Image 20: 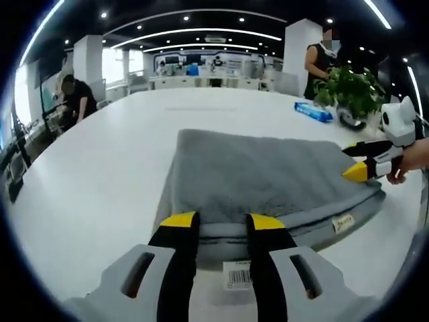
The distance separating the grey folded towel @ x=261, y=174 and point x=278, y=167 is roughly 2.7 centimeters.
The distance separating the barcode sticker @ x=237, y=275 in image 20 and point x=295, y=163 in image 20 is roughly 14.7 centimeters.
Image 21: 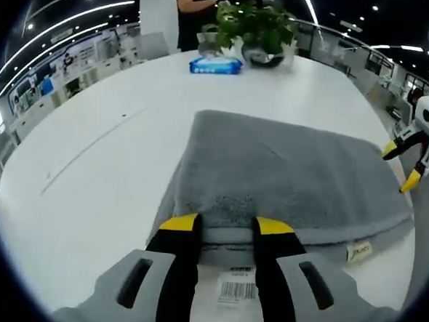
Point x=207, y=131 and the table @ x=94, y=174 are 16.1 centimeters apart.
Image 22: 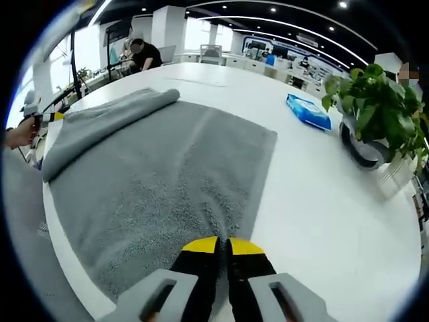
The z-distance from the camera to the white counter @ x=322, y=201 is 15.9 centimeters.
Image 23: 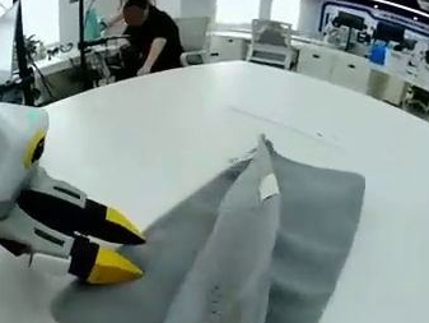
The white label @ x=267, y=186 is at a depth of 15.3 centimeters.
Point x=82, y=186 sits 33.5 centimeters from the camera.
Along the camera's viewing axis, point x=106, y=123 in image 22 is 18.9 centimeters out.
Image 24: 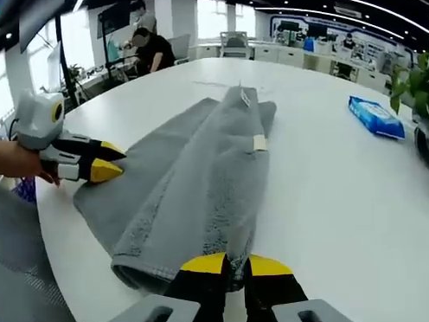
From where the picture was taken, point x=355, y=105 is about 35.9 centimeters away.
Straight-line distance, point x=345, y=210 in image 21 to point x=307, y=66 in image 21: 105.6 centimeters.
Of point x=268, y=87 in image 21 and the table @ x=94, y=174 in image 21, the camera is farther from point x=268, y=87 in image 21.
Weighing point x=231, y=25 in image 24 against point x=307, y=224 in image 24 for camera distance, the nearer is point x=307, y=224 in image 24.
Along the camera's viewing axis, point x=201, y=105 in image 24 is 39.1 centimeters out.
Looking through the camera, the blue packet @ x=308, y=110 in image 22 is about 30.9 centimeters away.
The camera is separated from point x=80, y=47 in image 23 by 164.8 centimeters.
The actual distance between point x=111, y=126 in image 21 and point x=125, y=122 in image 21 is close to 3.1 centimeters.
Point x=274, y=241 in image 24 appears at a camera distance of 14.7 centimeters.
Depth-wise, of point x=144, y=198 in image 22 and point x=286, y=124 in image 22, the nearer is point x=144, y=198 in image 22.
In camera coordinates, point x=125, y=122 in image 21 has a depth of 23.7 centimeters.
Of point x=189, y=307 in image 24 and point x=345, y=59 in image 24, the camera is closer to point x=189, y=307 in image 24.
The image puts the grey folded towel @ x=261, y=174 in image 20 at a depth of 15.1 centimeters.
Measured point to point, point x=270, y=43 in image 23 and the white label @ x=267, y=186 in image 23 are 287.5 centimeters apart.
